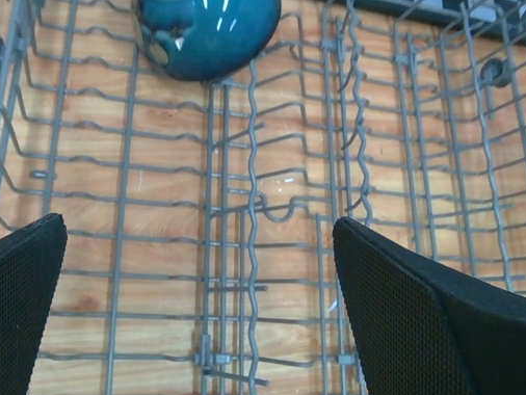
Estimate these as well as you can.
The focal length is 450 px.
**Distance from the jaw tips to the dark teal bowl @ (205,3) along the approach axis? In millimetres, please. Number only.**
209

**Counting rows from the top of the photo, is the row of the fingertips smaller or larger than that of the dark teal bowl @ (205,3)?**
larger

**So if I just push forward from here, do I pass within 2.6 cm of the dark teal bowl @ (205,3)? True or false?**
false

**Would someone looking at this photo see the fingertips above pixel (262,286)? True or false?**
true

